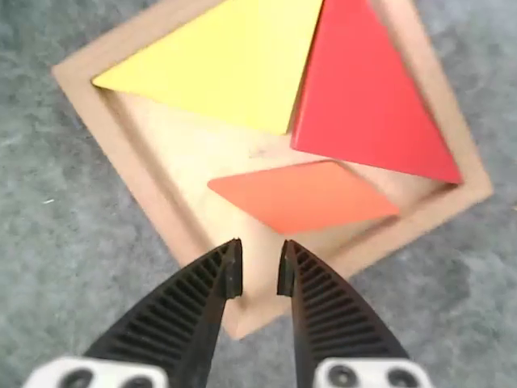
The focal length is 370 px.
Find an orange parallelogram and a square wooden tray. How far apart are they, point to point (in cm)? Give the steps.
Orange parallelogram: at (303, 194), depth ≈ 14.4 cm
Square wooden tray: at (121, 138), depth ≈ 13.0 cm
Difference across the image ≈ 6.9 cm
Depth difference = 14.4 - 13.0 = 1.4 cm
Total distance = √(difference across the image² + depth difference²) = √(6.9² + 1.4²) = 7.0 cm
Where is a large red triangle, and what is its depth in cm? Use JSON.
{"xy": [363, 96], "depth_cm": 13.3}
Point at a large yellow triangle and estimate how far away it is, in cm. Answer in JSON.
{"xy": [233, 61], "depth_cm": 12.7}
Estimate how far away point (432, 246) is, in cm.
15.9
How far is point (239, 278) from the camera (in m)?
0.117
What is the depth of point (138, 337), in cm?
8.3
